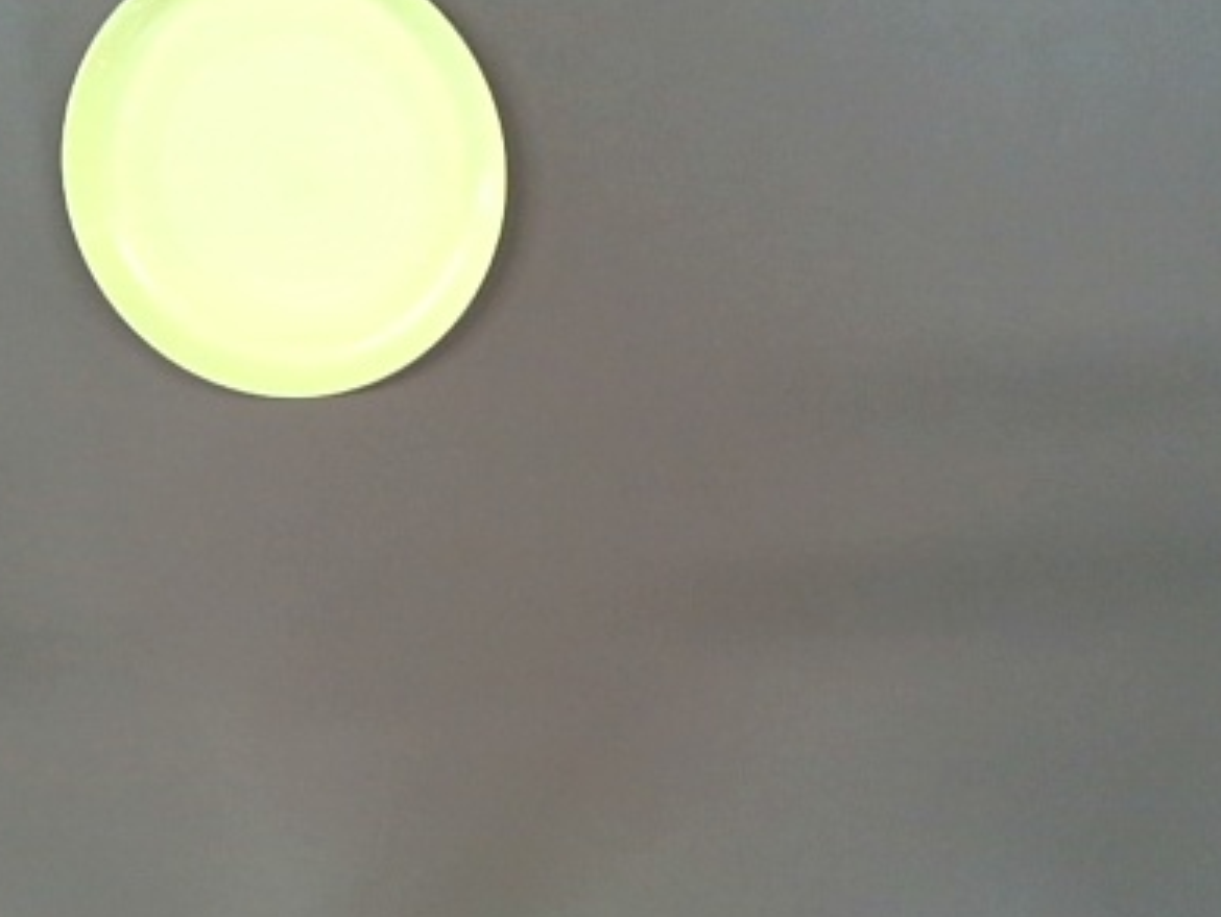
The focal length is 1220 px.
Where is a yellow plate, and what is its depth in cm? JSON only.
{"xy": [283, 129], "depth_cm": 51.1}
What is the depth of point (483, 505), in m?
0.572
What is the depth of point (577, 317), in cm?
54.1
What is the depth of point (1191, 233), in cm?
52.7
